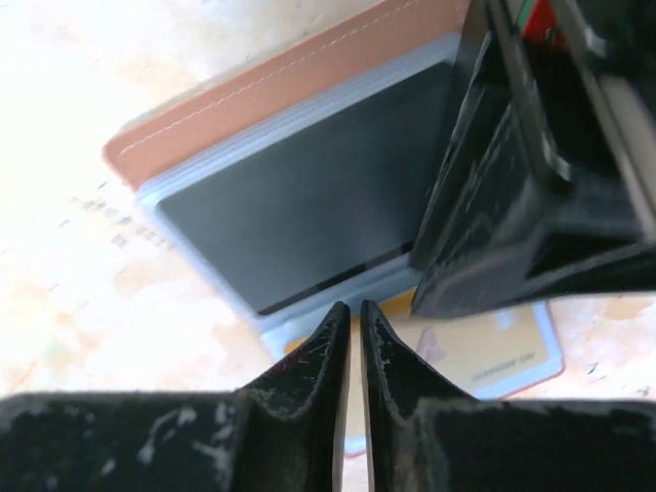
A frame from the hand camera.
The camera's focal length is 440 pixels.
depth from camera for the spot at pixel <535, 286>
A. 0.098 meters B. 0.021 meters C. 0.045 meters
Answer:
A
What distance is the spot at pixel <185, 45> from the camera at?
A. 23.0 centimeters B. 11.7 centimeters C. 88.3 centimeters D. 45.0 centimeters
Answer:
B
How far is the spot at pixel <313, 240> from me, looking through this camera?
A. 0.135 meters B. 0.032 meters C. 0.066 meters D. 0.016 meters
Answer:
A
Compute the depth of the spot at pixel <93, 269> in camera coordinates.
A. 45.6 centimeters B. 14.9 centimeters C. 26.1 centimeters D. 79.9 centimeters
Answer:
B
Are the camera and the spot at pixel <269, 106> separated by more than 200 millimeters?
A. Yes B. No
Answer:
B
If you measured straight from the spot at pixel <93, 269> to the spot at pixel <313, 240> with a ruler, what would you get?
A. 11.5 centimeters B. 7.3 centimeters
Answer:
B
